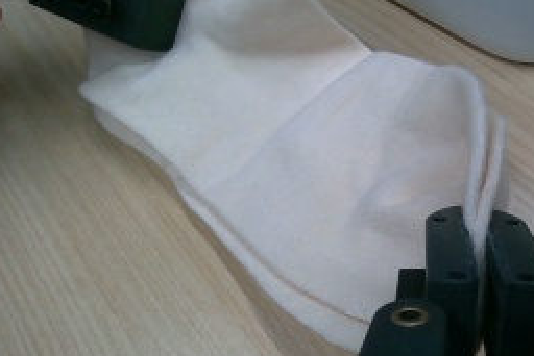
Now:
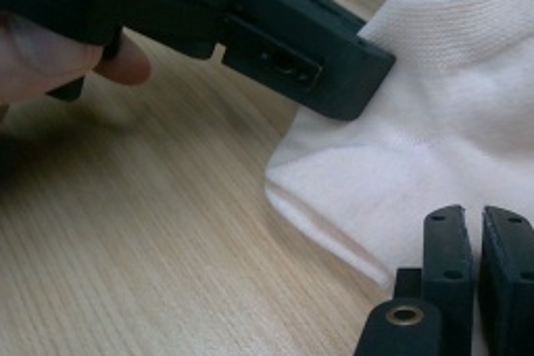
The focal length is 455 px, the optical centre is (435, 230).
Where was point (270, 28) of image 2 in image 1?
moved
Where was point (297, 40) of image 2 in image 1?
moved
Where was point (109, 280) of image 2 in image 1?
[101, 322]
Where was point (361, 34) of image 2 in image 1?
moved
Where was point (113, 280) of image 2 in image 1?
[105, 322]
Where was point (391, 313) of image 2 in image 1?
on the gripper
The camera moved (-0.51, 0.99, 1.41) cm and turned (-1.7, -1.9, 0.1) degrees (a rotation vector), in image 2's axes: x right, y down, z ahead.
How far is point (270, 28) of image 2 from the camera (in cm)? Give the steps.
Same point in image 1: it moved, so can't triangulate
Depth by eye: about 11.5 cm
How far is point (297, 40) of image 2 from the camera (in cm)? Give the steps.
Same point in image 1: it moved, so can't triangulate
Depth by eye: about 11.7 cm
